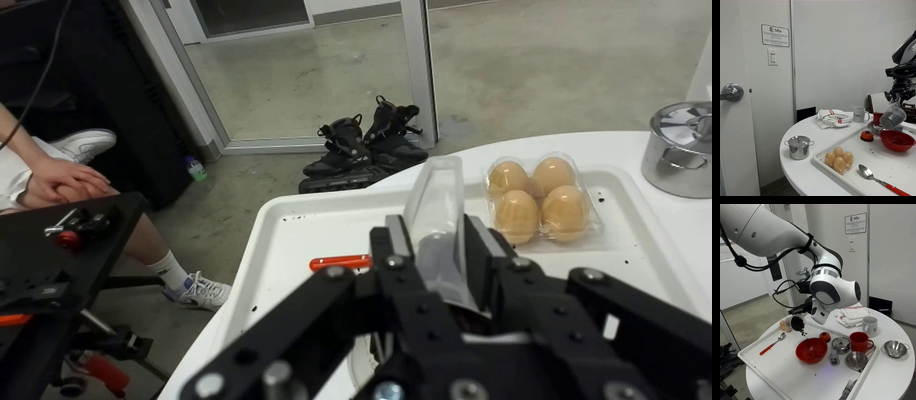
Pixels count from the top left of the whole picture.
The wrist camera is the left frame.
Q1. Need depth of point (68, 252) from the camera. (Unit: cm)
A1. Looks like 49.4 centimeters.

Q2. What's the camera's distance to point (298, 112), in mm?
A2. 2347 millimeters, roughly.

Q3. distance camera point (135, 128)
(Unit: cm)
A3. It's about 169.5 centimeters away.

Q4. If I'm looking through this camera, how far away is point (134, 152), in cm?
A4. Looks like 167.7 centimeters.

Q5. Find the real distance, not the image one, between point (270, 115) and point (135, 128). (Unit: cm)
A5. Around 85.1 centimeters, point to point.

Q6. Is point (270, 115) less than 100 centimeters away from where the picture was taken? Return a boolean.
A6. False

